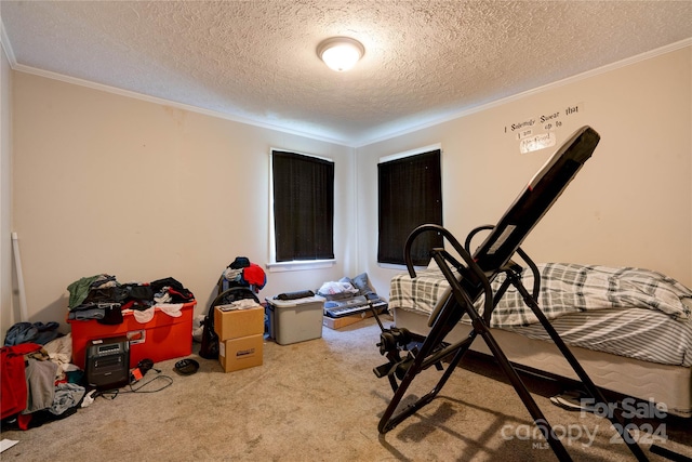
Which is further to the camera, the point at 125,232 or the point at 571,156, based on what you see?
the point at 125,232

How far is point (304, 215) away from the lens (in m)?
4.18

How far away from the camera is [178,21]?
1.95 metres

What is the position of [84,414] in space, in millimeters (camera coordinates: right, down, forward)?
(-1645, 1158, 1896)

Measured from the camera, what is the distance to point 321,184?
4.38 m

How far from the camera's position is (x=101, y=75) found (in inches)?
104

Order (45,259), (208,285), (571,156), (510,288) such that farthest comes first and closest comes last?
(208,285) → (45,259) → (510,288) → (571,156)

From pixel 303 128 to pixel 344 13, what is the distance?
7.34ft

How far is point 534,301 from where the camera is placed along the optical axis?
153 cm

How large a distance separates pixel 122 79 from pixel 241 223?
1.76 metres

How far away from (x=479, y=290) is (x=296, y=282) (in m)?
3.03

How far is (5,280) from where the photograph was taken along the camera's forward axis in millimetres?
2318

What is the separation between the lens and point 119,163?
2914mm

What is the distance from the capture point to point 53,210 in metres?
2.62

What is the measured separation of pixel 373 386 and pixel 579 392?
1.37 m

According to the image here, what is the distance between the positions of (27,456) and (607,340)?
3.20m

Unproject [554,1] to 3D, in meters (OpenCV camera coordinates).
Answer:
(1.25, -1.37, 1.80)

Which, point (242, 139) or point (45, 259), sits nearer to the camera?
point (45, 259)

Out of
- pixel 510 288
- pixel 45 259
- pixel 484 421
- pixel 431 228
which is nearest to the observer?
pixel 431 228

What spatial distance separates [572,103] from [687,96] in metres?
0.70

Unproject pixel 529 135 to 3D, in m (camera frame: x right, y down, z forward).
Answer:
(1.80, -0.93, 2.96)

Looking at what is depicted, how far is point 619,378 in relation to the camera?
5.75 ft

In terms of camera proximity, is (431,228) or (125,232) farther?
(125,232)
